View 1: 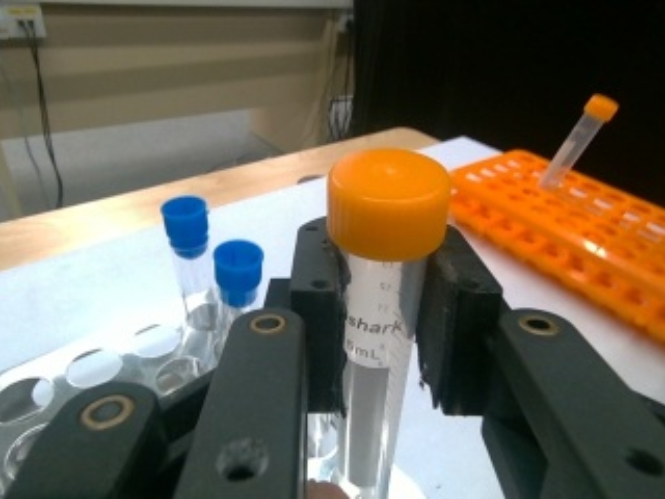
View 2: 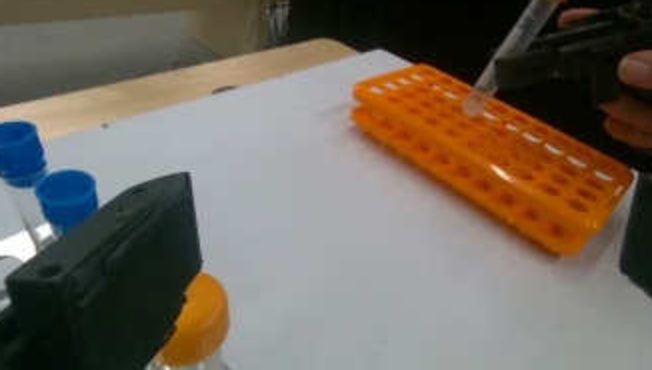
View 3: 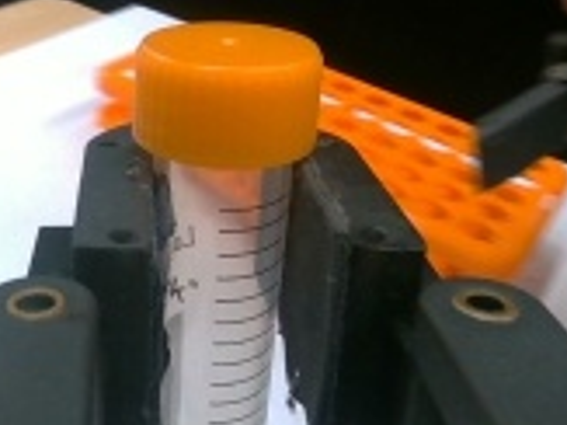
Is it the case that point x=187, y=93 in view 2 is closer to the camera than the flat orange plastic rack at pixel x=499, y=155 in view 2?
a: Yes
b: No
b

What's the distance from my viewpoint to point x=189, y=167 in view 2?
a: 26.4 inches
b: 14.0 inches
b

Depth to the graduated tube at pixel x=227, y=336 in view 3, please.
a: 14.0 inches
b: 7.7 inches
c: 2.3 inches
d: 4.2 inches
d

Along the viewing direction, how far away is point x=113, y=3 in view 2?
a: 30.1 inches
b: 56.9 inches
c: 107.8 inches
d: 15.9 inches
b

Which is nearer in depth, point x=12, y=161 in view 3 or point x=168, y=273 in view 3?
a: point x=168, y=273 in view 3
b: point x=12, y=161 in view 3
a

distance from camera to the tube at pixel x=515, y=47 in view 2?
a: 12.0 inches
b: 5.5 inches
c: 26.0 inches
a

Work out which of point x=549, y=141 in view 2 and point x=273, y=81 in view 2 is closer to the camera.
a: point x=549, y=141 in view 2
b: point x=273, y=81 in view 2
a

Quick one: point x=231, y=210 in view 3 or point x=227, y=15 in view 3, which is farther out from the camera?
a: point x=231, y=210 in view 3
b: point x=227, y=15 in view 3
b

